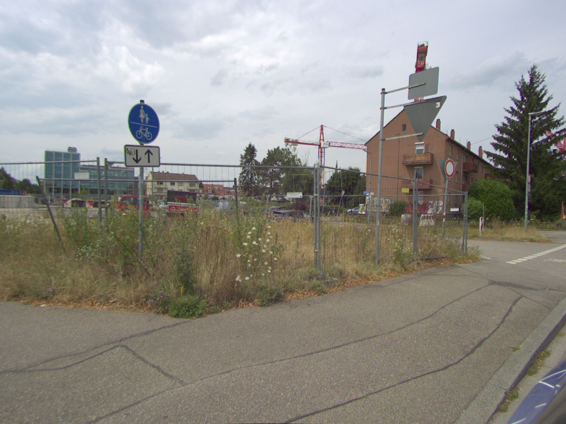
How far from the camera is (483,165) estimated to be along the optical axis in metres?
56.5

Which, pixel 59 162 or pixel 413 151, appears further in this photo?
pixel 413 151

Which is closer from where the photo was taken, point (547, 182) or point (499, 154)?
point (547, 182)

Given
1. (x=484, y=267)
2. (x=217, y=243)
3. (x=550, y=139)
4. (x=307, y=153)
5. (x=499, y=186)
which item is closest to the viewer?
(x=217, y=243)

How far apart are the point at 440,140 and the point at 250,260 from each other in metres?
39.4

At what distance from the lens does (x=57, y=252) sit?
590 centimetres

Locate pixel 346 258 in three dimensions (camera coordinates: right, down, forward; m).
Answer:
(1.22, 0.86, 6.84)

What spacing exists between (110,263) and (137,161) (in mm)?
1588

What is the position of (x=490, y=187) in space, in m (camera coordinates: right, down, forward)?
(23.31, -2.66, 40.58)

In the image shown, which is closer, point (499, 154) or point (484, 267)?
point (484, 267)

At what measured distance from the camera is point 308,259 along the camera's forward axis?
240 inches

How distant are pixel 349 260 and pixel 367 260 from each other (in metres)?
0.70

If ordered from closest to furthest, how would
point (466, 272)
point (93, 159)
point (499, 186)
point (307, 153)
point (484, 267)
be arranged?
point (93, 159) → point (466, 272) → point (484, 267) → point (499, 186) → point (307, 153)

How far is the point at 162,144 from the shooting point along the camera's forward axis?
5.54 m

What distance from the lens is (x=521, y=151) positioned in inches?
1658

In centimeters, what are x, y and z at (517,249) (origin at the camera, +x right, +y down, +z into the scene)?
(961, 149, 1488)

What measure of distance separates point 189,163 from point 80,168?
1.77 m

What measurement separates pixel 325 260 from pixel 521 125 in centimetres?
4779

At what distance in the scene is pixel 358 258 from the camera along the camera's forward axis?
739 centimetres

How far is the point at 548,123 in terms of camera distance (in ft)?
138

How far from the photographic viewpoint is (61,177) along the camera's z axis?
5803mm

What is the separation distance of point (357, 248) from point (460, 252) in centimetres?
417

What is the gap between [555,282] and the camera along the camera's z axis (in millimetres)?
7359
